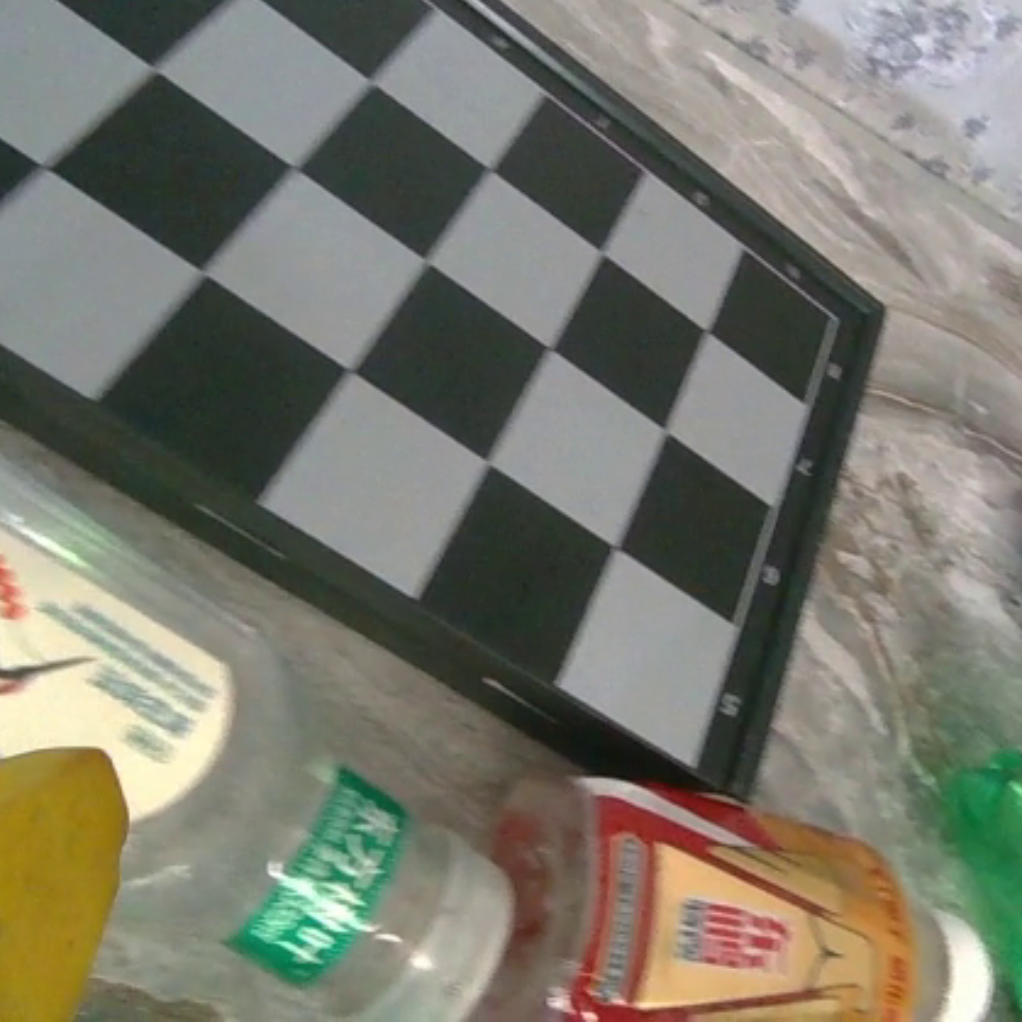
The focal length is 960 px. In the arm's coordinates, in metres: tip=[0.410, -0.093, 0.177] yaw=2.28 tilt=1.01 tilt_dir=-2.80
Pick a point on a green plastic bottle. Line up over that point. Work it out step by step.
Green plastic bottle: at (1013, 803)
Spot straight below the gripper: (308, 855)
Offset right in the picture ~ 0.213 m
Offset up in the picture ~ 0.021 m
Picture right, in the arm's axes = (cos(yaw), sin(yaw)) = (cos(2.28), sin(2.28)) = (-0.651, 0.759)
Picture up, in the arm's axes = (-sin(yaw), cos(yaw)) = (-0.759, -0.651)
Move = offset right * picture right + offset up * picture up = 0.213 * (-0.651, 0.759) + 0.021 * (-0.759, -0.651) = (-0.155, 0.148) m
Goal = tip + move = (0.410, -0.093) + (-0.155, 0.148) = (0.255, 0.055) m
Length of the move = sqrt((-0.155)**2 + 0.148**2) = 0.214 m
Lined up already (within 0.02 m)? 0.214 >= 0.02, so no
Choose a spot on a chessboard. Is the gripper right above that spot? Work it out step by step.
Chessboard: at (171, 154)
Spot straight below the gripper: (308, 855)
Offset right in the picture ~ -0.051 m
Offset up in the picture ~ 0.151 m
Picture right, in the arm's axes = (cos(yaw), sin(yaw)) = (cos(2.28), sin(2.28)) = (-0.651, 0.759)
Picture up, in the arm's axes = (-sin(yaw), cos(yaw)) = (-0.759, -0.651)
Move = offset right * picture right + offset up * picture up = -0.051 * (-0.651, 0.759) + 0.151 * (-0.759, -0.651) = (-0.081, -0.137) m
Goal = tip + move = (0.410, -0.093) + (-0.081, -0.137) = (0.329, -0.230) m
Length of the move = sqrt((-0.081)**2 + (-0.137)**2) = 0.159 m
Lined up (within 0.02 m)? 0.159 >= 0.02, so no
